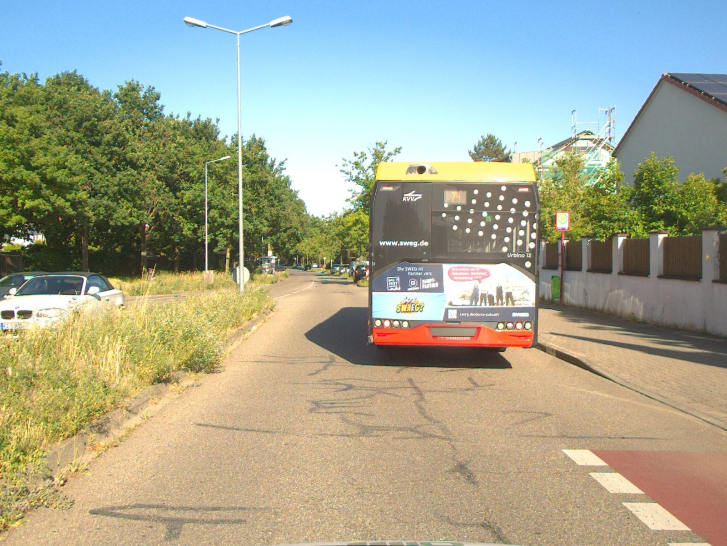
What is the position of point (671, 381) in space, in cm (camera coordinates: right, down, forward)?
(425, 142, 1012)

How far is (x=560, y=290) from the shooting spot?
80.8 feet

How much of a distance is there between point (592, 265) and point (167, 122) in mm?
49181

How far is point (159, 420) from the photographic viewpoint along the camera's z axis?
726cm

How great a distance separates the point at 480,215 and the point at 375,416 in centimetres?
402

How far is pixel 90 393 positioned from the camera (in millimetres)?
6626

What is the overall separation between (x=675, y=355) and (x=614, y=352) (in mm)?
989

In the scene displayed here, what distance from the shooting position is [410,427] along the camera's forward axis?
23.4ft

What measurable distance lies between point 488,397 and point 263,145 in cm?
6092

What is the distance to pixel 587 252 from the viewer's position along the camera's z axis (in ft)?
73.9

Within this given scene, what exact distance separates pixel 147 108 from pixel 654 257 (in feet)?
167

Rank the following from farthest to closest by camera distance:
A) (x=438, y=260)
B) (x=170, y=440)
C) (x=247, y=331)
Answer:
1. (x=247, y=331)
2. (x=438, y=260)
3. (x=170, y=440)

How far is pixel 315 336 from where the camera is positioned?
16.1 metres

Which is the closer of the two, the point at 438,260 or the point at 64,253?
the point at 438,260

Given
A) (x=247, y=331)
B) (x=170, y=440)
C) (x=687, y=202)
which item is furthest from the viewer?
(x=687, y=202)

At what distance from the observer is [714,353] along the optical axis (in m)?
12.1

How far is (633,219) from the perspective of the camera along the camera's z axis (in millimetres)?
20283

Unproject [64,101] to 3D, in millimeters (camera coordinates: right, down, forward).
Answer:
(-19438, -10611, 47689)

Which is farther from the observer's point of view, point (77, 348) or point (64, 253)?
point (64, 253)

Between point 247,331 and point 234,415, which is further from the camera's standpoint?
point 247,331

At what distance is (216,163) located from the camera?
5876 cm

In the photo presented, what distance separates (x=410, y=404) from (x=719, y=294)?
914cm

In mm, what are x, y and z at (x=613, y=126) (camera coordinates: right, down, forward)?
(18218, -10179, 53265)
